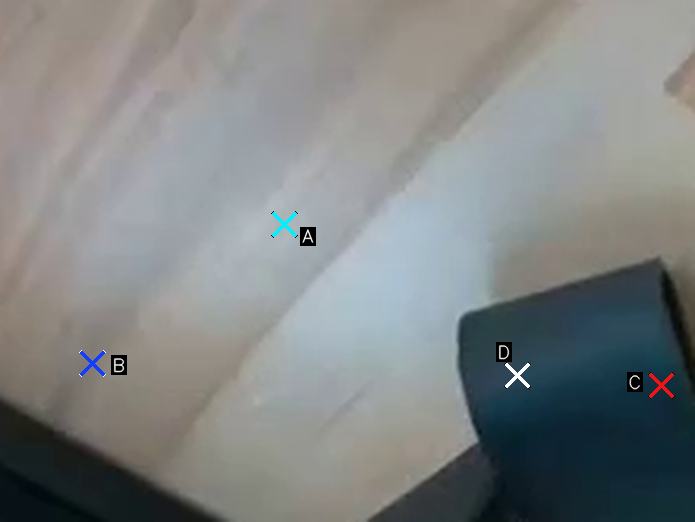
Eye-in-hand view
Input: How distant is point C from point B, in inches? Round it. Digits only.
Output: 3
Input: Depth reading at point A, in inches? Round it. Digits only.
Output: 4
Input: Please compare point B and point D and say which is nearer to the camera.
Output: point D
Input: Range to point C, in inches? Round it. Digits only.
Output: 3
